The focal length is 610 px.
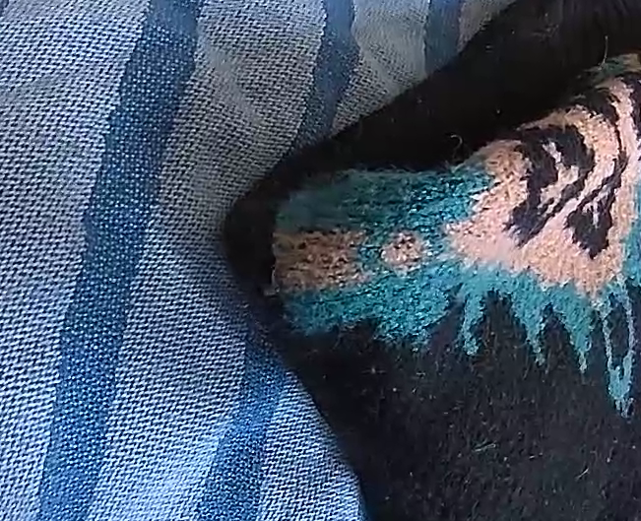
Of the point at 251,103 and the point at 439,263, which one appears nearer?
the point at 439,263

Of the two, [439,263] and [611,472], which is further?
[611,472]

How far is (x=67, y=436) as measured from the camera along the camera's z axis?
94 millimetres

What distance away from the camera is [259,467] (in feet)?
0.39

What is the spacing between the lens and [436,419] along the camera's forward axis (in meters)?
0.11

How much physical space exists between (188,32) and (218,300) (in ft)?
0.19

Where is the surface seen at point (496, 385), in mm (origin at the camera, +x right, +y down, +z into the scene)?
(37, 25, 122)

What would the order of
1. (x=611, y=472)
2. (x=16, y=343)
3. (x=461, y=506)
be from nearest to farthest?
(x=16, y=343) < (x=461, y=506) < (x=611, y=472)

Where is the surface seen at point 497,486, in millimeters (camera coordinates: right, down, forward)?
(41, 49, 125)

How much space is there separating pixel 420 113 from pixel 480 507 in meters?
0.09

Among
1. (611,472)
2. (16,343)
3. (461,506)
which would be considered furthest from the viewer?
(611,472)

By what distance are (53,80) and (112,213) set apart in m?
0.03

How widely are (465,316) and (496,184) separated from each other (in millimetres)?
28

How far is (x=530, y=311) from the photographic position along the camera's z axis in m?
0.13

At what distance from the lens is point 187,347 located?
110 mm

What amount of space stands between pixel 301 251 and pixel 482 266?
0.04 metres

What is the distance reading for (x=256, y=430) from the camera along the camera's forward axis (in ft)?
0.39

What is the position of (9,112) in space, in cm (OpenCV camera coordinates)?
(-5.3, -2.9, 9.5)

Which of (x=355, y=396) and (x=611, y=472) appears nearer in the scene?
(x=355, y=396)

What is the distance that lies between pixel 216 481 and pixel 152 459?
15 mm

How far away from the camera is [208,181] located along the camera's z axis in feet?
0.38

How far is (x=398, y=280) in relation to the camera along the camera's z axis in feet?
0.32

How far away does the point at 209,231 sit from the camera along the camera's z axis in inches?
4.53
